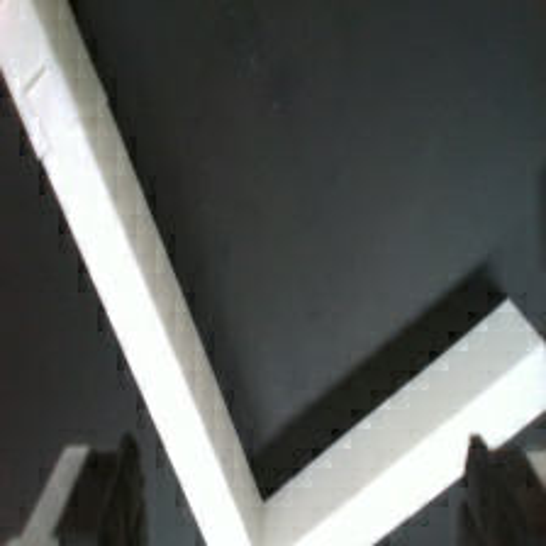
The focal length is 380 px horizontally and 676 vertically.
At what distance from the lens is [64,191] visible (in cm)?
16.4

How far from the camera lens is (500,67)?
0.592 feet

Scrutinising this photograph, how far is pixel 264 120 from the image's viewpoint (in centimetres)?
18.4

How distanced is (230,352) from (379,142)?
97mm

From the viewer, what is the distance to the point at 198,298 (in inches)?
7.89

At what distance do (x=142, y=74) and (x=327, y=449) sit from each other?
14.5cm

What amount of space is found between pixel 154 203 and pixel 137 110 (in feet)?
0.085

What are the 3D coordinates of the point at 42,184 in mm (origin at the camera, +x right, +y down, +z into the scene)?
(-116, -24, 192)

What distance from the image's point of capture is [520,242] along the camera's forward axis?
19.6cm

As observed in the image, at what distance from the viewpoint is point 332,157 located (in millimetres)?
187

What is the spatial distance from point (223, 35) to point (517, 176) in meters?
0.148

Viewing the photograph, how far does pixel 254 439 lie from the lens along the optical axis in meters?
0.217

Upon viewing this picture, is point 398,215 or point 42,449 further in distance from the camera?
point 42,449

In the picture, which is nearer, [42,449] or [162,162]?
[162,162]

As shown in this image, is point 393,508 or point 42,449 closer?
point 393,508

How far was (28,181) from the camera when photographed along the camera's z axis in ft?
0.629

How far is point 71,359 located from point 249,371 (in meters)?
0.097

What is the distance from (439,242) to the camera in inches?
7.69

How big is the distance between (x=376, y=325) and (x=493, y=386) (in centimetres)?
5.6

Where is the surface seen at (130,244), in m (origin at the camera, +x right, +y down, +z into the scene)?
(-0.065, -0.006, 0.170)

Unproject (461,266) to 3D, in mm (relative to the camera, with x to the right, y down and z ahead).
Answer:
(95, -1, 198)
